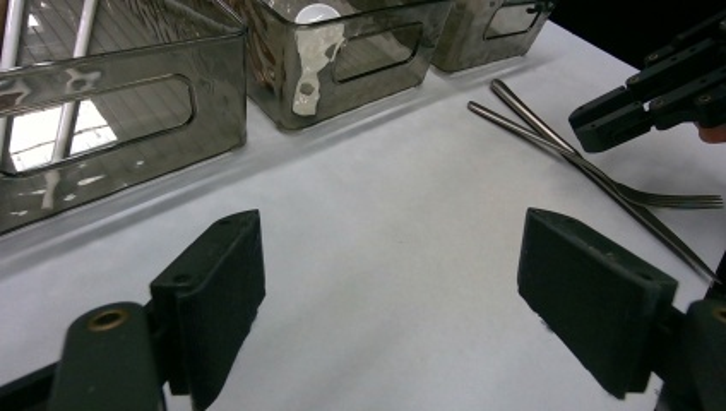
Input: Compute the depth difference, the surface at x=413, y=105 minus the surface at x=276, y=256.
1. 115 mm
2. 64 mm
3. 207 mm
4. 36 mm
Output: 1
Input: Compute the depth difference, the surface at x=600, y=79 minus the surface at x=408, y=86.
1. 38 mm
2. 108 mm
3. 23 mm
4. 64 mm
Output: 2
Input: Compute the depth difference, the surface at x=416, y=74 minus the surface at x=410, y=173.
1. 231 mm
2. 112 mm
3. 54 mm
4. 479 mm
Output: 3
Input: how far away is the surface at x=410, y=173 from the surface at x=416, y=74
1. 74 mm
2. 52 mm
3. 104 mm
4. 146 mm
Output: 3
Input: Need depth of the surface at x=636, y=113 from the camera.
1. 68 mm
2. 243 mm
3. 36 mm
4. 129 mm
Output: 2
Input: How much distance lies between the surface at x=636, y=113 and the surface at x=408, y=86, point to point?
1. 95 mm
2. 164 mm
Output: 2
